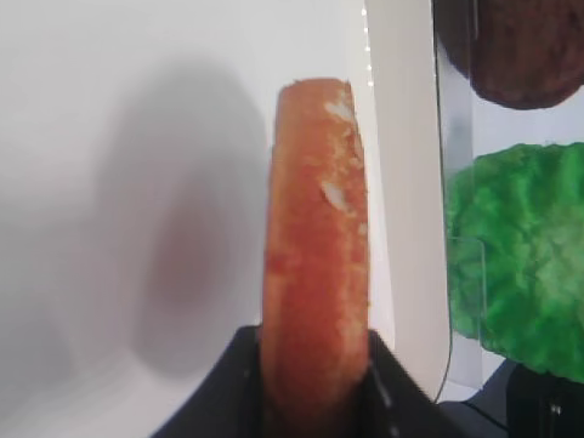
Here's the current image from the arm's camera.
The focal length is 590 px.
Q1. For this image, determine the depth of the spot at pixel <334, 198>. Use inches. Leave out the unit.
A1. 3.8

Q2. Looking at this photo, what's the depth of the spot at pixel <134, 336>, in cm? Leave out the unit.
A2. 17.1

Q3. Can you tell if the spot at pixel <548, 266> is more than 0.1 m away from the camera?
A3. Yes

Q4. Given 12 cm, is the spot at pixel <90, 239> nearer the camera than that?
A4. No

